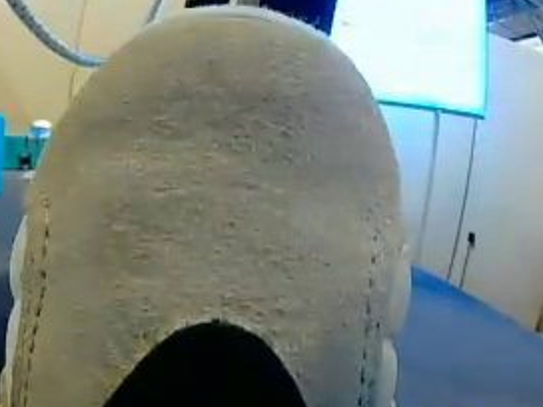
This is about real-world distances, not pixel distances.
Straight-line distance, the spot at [282, 82] to the spot at [410, 146]? -> around 2247 mm
How far back from the lens is the spot at [248, 90]? -> around 83 mm
What distance is the spot at [282, 82] from the camera at? -> around 84 mm
What depth would a depth sensor at the camera report for the spot at [410, 146]? -> around 2183 mm
How far is the spot at [304, 112] from where the picture was taken? -> around 85 mm
